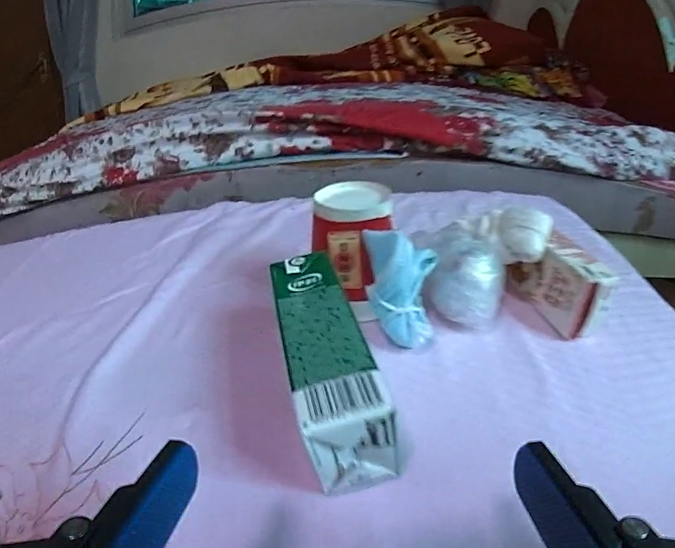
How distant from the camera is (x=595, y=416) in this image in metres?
0.18

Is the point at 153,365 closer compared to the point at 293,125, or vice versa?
the point at 153,365

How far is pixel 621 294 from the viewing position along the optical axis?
28.4 centimetres

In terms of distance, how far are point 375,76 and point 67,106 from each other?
1504mm

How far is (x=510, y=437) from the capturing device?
0.584 feet

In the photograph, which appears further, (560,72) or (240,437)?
(560,72)

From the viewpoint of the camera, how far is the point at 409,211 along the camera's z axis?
426mm

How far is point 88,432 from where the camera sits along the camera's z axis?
18.8 centimetres

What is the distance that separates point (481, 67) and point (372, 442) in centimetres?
135.9

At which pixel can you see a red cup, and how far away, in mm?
(347,227), 245 mm

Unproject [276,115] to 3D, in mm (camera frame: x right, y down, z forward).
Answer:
(-81, -215, 495)

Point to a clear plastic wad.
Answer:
[465,284]

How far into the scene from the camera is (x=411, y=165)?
0.51m

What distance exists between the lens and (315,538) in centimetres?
14.1

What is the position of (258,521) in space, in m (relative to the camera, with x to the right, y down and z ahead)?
(-0.037, 0.109, 0.148)

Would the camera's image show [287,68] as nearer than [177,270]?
No

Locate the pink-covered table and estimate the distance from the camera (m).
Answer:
(105, 345), 0.255 m

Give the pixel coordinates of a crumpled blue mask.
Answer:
(399,295)

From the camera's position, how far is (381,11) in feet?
5.27

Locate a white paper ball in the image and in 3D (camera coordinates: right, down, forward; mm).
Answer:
(521, 234), at (125, -31, 248)

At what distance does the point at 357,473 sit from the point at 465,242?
0.548 feet

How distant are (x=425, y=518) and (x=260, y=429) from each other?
0.319 feet
